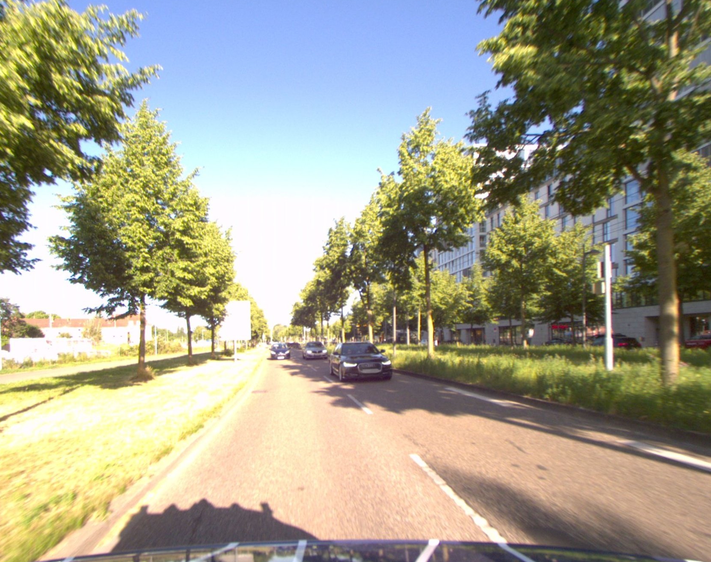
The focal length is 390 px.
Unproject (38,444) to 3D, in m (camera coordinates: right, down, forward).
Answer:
(-5.44, 2.73, 5.61)

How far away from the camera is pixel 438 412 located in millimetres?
8396

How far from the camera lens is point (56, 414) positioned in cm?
835

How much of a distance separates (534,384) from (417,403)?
2730mm

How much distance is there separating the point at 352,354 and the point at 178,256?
8.44 meters

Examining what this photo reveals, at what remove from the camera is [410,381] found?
14.2 m

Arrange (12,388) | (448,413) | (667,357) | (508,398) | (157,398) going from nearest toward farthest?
(667,357)
(448,413)
(508,398)
(157,398)
(12,388)

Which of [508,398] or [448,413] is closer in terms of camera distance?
[448,413]

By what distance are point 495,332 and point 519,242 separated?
53397 millimetres

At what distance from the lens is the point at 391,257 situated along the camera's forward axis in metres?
17.3

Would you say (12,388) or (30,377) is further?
(30,377)

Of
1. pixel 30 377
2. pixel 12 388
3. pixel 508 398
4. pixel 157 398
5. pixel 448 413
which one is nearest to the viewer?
pixel 448 413

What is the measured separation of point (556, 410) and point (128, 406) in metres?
9.72

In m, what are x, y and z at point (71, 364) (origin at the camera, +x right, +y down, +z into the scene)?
(-21.41, 6.07, 25.91)

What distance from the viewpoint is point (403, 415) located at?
810cm

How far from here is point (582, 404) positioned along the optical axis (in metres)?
7.49

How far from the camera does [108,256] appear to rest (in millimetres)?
13581

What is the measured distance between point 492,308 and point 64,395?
56.6 m

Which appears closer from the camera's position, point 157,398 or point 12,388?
point 157,398

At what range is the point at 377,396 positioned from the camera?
35.6ft

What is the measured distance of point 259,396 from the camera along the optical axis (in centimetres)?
1159

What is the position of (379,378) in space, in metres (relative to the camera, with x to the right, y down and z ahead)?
(0.85, 3.82, 15.08)

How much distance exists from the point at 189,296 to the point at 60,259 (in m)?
4.94
